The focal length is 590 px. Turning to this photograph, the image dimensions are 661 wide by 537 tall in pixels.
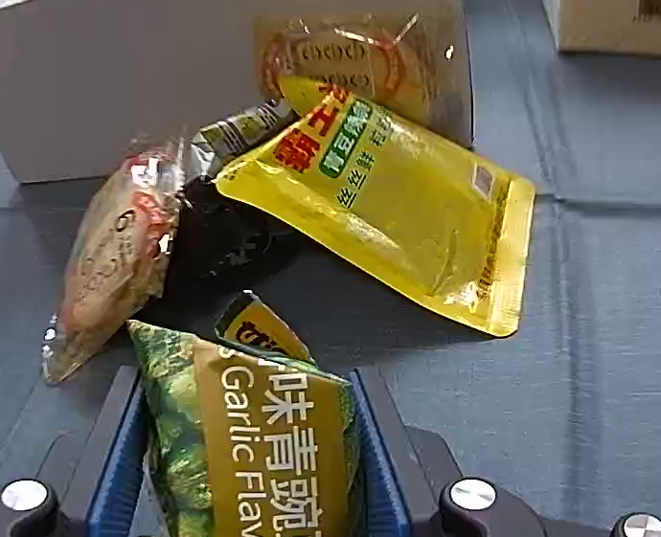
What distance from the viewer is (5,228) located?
0.316 m

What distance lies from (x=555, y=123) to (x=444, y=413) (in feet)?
0.603

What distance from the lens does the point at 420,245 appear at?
0.738ft

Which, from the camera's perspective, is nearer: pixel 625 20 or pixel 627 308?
pixel 627 308

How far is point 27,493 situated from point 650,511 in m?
0.175

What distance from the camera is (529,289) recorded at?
226 millimetres

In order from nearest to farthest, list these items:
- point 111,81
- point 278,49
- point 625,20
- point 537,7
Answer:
point 278,49, point 111,81, point 625,20, point 537,7

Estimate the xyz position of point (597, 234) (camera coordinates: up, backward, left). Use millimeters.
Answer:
(13, -240, -118)

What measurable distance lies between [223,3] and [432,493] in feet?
0.771

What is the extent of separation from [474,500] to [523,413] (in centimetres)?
12.3

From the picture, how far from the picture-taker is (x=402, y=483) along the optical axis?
82 millimetres

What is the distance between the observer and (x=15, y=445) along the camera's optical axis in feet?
0.683

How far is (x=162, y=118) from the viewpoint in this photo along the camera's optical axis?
0.298 m

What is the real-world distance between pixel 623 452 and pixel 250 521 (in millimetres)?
140

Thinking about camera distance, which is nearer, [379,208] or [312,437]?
[312,437]

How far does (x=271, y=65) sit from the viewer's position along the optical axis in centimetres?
26.4

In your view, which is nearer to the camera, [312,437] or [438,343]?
[312,437]

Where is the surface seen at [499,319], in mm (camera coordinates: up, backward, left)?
(-20, -219, -65)

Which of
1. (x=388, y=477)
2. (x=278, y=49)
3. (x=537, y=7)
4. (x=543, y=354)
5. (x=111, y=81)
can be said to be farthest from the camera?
(x=537, y=7)

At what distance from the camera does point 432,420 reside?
7.71 inches

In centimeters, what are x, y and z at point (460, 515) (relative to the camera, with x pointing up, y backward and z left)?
(-3.4, -7.6, -1.9)

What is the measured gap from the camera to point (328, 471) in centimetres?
9.6

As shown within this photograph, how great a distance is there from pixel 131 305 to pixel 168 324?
0.103 ft
